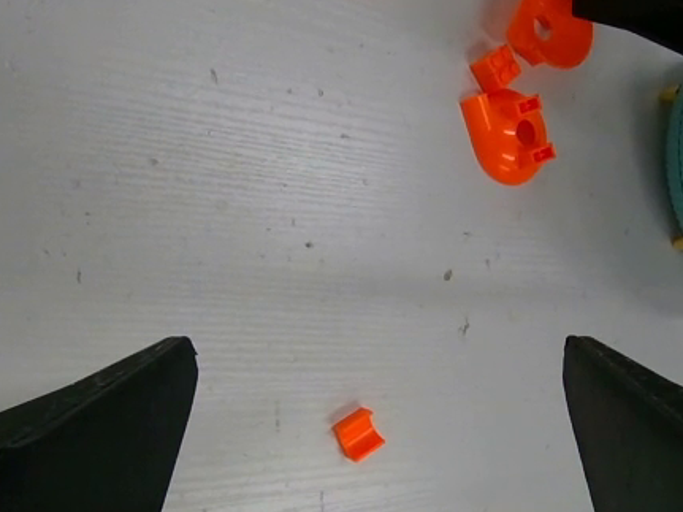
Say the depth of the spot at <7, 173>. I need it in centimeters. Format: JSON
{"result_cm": 21}
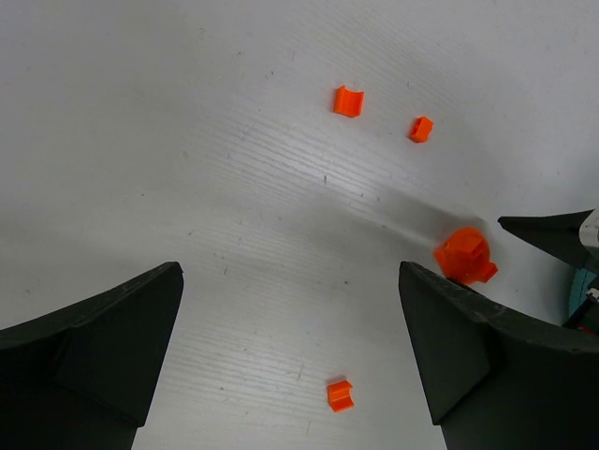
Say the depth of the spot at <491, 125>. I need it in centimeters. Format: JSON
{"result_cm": 29}
